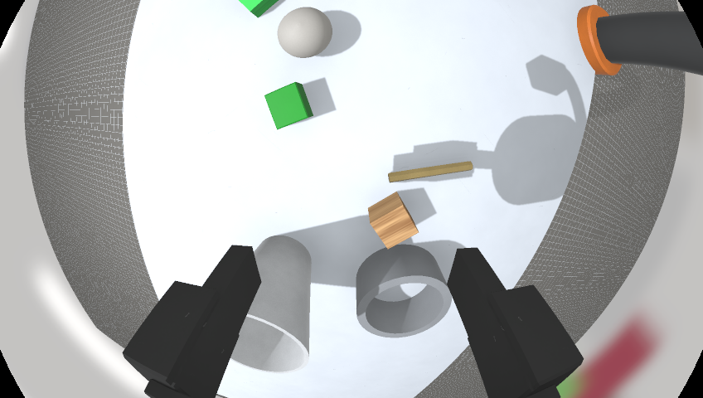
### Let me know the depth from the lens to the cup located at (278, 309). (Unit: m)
0.137 metres from the camera.

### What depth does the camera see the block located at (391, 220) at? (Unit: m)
About 0.187 metres.

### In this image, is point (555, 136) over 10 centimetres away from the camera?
Yes.

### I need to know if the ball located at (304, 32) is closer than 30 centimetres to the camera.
Yes.

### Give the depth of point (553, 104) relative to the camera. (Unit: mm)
It's about 170 millimetres away.

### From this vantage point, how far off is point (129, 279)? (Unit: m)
Point (129, 279) sits about 1.519 metres away.

